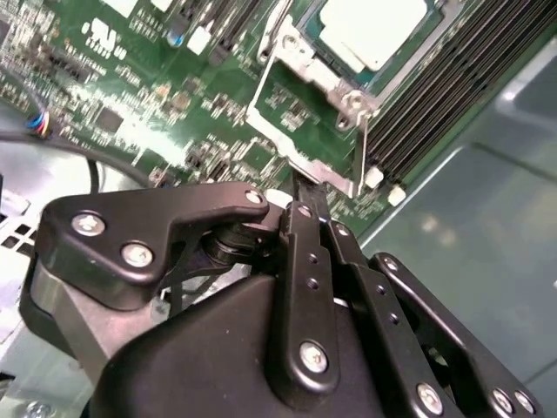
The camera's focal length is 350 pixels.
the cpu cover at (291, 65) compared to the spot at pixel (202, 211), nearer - The spot at pixel (202, 211)
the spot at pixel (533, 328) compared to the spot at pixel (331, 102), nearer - The spot at pixel (533, 328)
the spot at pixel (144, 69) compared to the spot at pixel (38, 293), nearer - The spot at pixel (38, 293)
